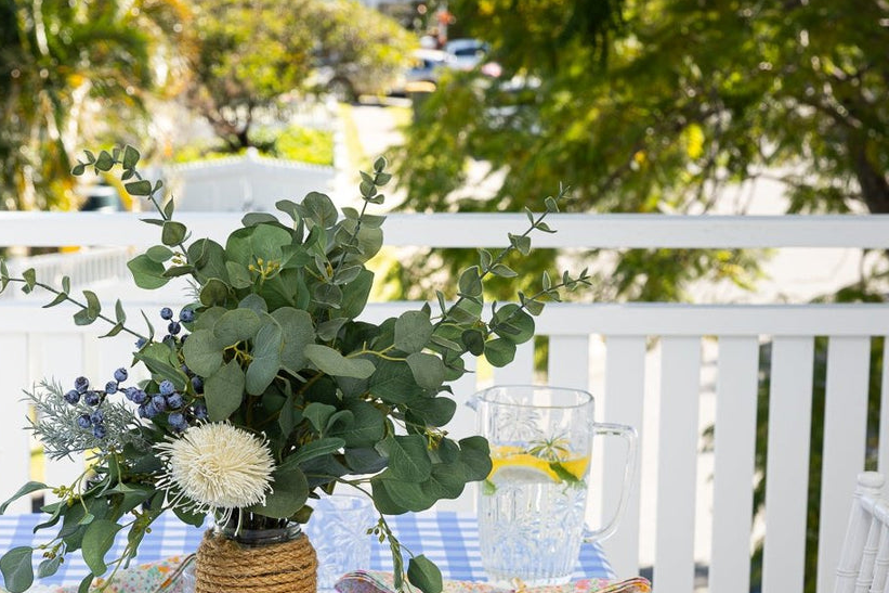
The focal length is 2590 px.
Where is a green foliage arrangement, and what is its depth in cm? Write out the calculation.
Pixel: (269, 386)
Edge pixels: (21, 489), (583, 283)
Apparent size = √((583 − 21)² + (489 − 283)²) = 599 px
Real size ≈ 51.2 cm
Depth = focal length × real size / apparent size = 2590 × 51.2 / 599 = 221.4 cm
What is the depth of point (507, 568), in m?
2.663
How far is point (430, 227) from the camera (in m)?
3.456
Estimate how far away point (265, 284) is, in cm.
221.0
